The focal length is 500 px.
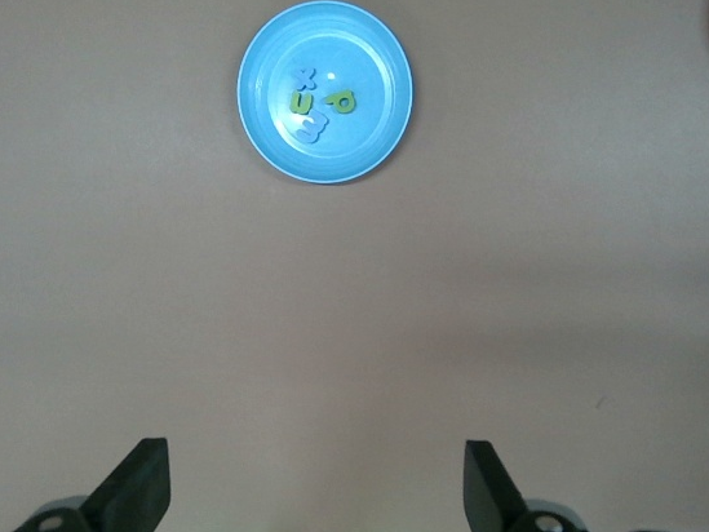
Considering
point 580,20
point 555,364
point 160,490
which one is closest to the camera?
point 160,490

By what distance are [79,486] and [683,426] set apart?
820 millimetres

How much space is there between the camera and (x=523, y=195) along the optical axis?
0.61 m

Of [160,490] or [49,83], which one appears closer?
[160,490]

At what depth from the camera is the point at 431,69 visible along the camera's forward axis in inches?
23.15

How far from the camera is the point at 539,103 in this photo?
0.59m

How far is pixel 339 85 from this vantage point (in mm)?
587

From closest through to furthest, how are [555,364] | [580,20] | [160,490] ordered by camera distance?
[160,490] < [580,20] < [555,364]

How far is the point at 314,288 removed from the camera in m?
0.63

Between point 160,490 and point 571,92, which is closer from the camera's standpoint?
point 160,490

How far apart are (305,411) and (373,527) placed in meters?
0.20

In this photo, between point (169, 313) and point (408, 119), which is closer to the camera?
point (408, 119)

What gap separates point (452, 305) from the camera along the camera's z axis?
2.068ft

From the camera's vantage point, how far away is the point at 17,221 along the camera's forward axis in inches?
24.44

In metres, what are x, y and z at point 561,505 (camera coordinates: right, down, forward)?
(0.281, 0.325, 0.670)

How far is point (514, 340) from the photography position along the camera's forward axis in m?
0.64

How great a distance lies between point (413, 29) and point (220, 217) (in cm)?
31.8

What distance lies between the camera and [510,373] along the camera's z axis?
0.64 m

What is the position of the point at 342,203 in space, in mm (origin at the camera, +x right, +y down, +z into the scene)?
(-14, -76, 613)

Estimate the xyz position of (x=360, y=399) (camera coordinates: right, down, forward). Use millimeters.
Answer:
(8, 175, 651)

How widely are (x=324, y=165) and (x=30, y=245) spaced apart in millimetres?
388

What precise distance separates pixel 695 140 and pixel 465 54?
291mm

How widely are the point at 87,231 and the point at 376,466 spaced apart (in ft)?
1.58
